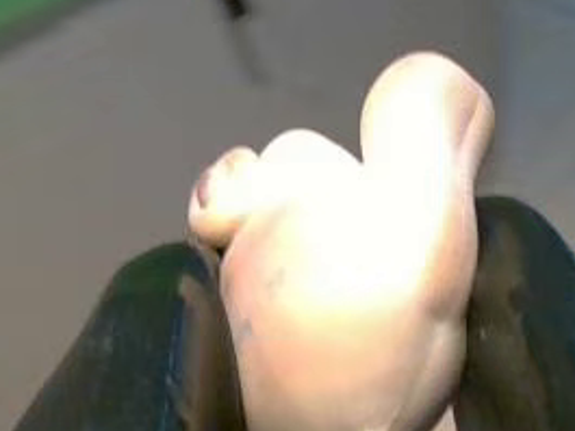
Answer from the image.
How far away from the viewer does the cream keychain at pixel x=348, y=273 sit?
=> 8.0 centimetres
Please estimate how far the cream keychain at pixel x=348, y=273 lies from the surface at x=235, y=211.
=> 2.0 centimetres
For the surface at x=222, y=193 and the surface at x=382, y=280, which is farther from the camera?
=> the surface at x=222, y=193
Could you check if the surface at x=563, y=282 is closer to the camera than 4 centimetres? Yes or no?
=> no
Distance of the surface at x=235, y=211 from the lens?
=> 9.6 centimetres
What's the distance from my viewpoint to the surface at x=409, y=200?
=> 8.4 centimetres
